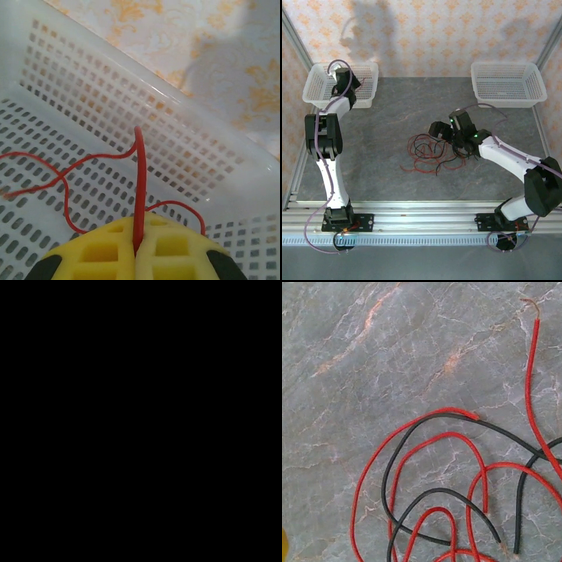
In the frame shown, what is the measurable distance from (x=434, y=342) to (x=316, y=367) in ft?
0.53

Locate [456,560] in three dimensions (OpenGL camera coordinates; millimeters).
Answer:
(26, -102, -225)

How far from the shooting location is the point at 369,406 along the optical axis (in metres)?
0.30

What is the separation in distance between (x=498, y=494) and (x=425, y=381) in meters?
0.11

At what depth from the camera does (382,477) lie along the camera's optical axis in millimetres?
278

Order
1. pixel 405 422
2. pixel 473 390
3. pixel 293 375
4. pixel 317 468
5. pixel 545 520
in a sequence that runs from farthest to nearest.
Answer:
pixel 293 375
pixel 317 468
pixel 405 422
pixel 473 390
pixel 545 520

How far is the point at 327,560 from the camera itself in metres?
0.31

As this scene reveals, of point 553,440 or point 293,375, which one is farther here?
point 293,375

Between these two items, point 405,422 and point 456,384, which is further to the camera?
point 405,422

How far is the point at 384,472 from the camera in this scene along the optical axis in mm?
272

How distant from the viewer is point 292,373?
38.5 cm

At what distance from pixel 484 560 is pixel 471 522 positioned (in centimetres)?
2.9

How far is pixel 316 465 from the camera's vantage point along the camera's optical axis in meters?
0.34

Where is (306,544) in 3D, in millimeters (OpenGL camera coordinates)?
(-121, -129, -333)

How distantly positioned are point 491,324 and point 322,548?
26.6 centimetres

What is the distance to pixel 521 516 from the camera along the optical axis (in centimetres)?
20.0

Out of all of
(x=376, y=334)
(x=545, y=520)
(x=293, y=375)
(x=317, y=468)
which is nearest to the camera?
(x=545, y=520)

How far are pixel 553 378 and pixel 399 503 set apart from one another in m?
0.16

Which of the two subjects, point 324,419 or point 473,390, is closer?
point 473,390

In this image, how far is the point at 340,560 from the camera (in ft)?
0.98

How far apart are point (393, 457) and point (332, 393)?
11.4 centimetres

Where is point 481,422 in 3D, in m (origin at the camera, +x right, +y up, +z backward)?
(0.042, -0.001, -0.217)

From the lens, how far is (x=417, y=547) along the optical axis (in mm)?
247
